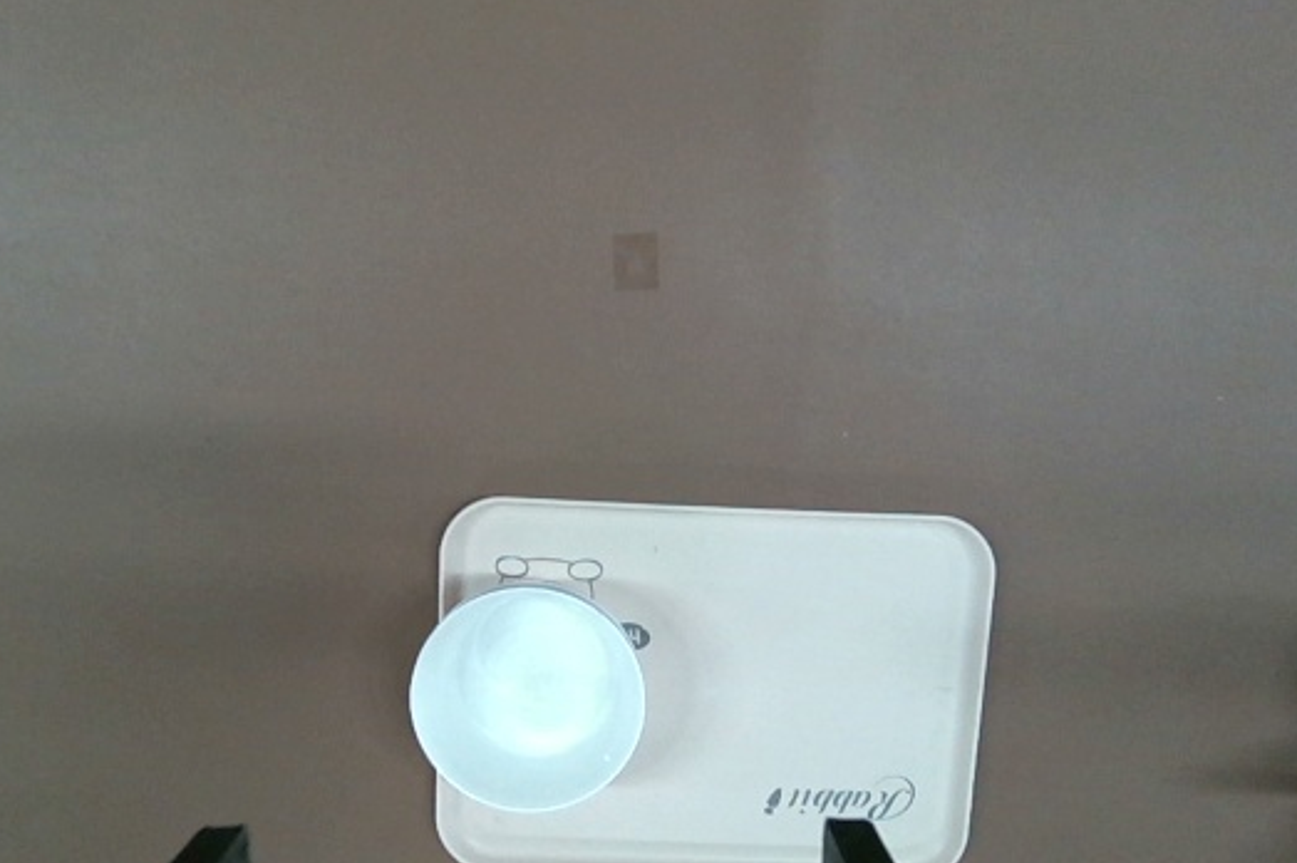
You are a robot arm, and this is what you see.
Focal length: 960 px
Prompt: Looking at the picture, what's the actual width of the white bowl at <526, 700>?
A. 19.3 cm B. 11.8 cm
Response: B.

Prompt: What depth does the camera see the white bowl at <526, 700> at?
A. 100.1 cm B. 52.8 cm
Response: B.

